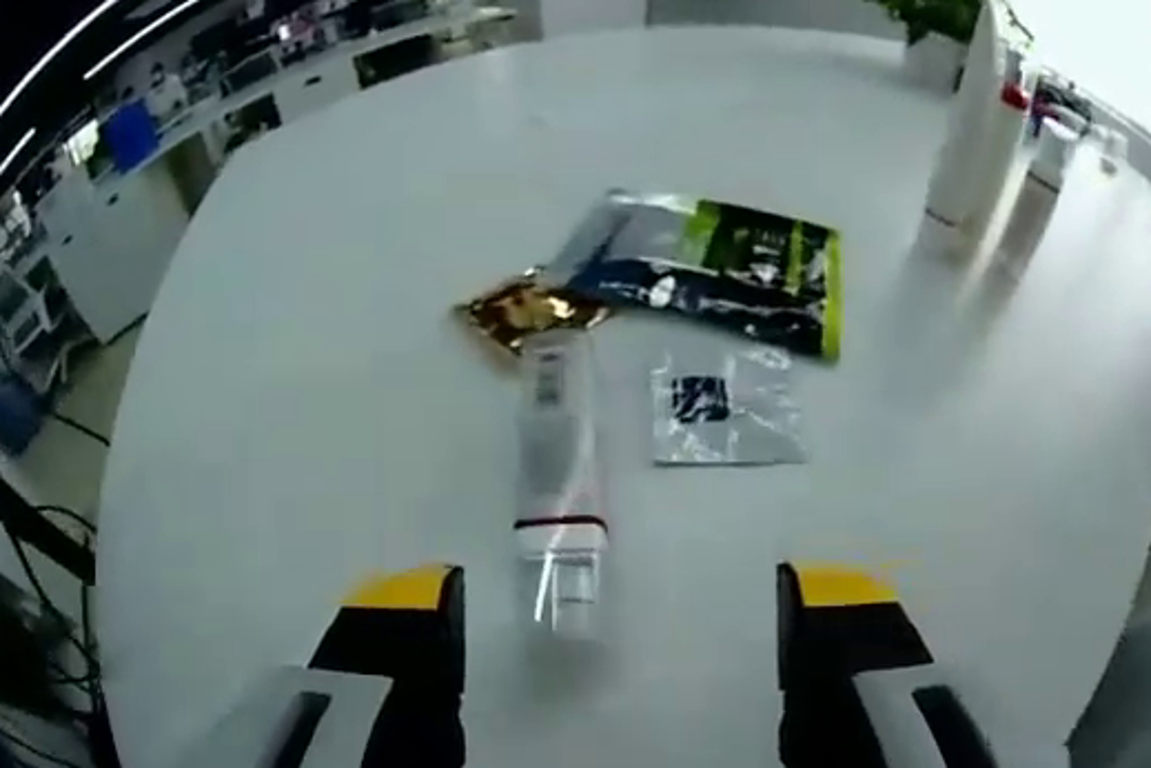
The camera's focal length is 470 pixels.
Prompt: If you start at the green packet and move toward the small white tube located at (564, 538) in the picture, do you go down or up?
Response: down

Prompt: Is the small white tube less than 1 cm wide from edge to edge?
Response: no

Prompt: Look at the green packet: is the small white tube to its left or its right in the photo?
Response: left

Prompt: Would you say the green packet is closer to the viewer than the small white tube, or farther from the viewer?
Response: farther

